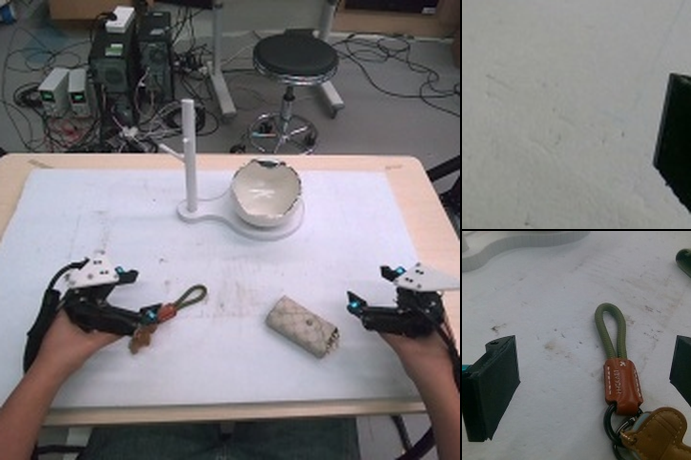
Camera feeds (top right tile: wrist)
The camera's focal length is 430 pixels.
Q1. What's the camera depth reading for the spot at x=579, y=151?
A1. 0.183 metres

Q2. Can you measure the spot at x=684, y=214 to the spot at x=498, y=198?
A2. 0.071 metres

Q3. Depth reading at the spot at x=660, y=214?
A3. 0.174 metres

